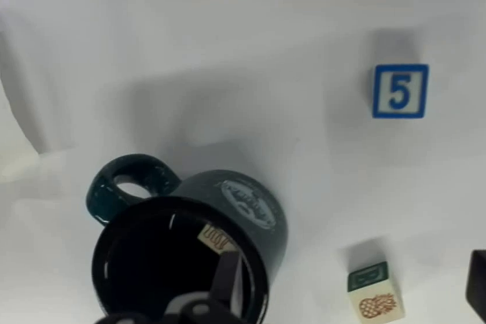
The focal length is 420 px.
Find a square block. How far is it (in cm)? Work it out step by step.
Pixel: (399, 81)
Endpoints: (373, 91), (426, 91)
Apparent size = 426 - 373 = 53 px
Actual size ~ 2.9 cm
Depth = focal length * actual size / apparent size = 420 * 2.9 / 53 = 23.0 cm
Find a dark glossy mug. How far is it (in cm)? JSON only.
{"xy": [209, 214], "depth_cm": 22.0}
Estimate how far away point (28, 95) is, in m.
0.32
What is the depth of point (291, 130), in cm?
29.2
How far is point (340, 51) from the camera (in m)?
0.27
